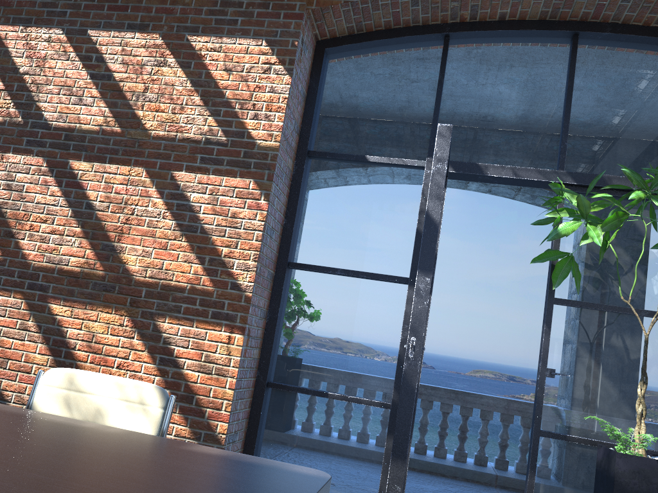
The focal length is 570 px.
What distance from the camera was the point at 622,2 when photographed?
11.8 feet

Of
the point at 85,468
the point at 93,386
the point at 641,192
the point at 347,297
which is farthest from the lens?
the point at 347,297

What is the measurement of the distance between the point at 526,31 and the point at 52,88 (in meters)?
3.34

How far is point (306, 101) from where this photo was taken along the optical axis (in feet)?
13.5

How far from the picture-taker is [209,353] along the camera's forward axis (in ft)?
11.5

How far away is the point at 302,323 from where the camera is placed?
3916mm

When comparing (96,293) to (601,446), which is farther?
(96,293)

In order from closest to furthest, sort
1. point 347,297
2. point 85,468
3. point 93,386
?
point 85,468
point 93,386
point 347,297

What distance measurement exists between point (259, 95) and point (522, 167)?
1793 millimetres

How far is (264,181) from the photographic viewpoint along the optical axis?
11.9 feet

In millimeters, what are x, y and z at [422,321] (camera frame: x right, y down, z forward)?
(485, 270, 2952)

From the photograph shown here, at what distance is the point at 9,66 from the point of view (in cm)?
413

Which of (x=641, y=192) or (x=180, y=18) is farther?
(x=180, y=18)

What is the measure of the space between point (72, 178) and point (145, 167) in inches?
21.2

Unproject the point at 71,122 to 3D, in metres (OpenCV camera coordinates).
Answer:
(-1.79, -1.02, 3.96)

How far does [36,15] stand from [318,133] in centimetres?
224

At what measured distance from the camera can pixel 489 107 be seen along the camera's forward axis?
3950mm

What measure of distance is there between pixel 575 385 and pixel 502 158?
5.11ft

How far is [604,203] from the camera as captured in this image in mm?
3481

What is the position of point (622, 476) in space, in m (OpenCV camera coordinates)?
(1.43, 1.01, 2.78)

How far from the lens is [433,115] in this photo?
397 centimetres

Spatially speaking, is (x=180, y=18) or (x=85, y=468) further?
(x=180, y=18)

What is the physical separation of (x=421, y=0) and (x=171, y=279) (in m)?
2.46
